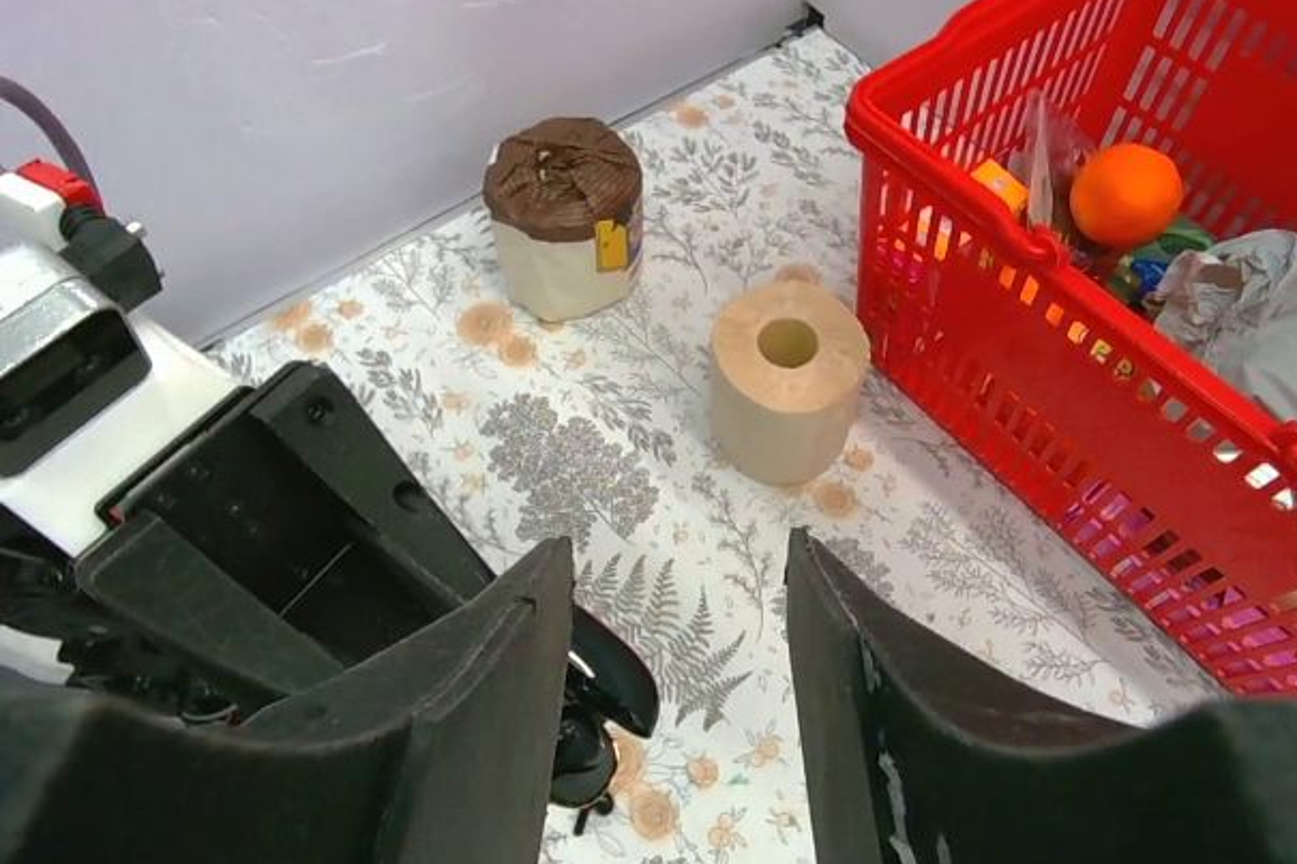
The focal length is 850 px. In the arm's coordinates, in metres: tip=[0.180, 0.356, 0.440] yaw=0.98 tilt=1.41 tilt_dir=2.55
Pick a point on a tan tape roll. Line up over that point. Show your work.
Tan tape roll: pixel (787, 346)
Spot straight below the gripper: (702, 830)
Error right in the picture ≈ 0.061 m
Error up in the picture ≈ 0.291 m
Picture right, in the arm's axes = (cos(yaw), sin(yaw)) = (cos(0.98), sin(0.98)) = (0.557, 0.830)
Picture up, in the arm's axes = (-sin(yaw), cos(yaw)) = (-0.830, 0.557)
Move = error right · picture right + error up · picture up = 0.061 · (0.557, 0.830) + 0.291 · (-0.830, 0.557) = (-0.208, 0.213) m
Goal = tip + move = (0.180, 0.356) + (-0.208, 0.213) = (-0.028, 0.569) m
Distance to move = √((-0.208)² + 0.213²) = 0.298 m
Lined up before the move (within 0.02 m)? 0.298 ≥ 0.02, so no
